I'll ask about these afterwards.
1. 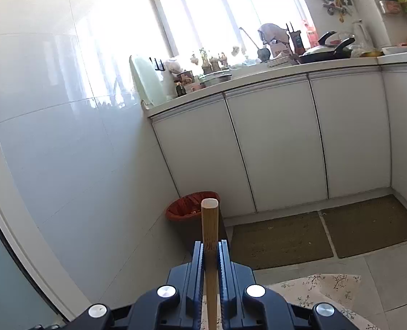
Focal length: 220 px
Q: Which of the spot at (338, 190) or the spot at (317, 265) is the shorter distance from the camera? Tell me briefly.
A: The nearer one is the spot at (317, 265).
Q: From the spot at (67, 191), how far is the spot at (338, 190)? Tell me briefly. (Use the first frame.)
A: Just about 119 cm.
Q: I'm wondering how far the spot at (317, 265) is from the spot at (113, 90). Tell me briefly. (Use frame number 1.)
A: The distance is about 114 cm.
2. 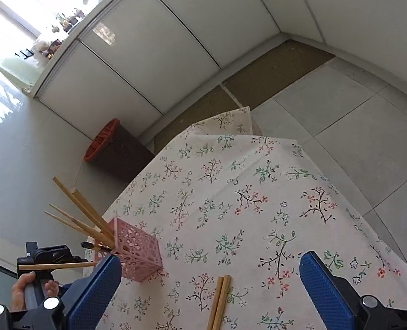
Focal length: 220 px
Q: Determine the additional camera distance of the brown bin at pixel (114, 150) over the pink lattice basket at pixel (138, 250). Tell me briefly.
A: 63 cm behind.
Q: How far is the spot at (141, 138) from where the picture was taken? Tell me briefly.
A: About 127 cm from the camera.
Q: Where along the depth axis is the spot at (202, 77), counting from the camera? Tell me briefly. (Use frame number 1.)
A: The spot at (202, 77) sits about 147 cm away.
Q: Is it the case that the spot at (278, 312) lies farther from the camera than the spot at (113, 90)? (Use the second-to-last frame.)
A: No
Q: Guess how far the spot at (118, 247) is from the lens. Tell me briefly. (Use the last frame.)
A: Approximately 30 cm.
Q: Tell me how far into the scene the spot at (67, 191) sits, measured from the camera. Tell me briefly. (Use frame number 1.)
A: Depth: 57 cm.
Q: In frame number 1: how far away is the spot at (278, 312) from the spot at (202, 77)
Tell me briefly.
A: Approximately 156 cm.
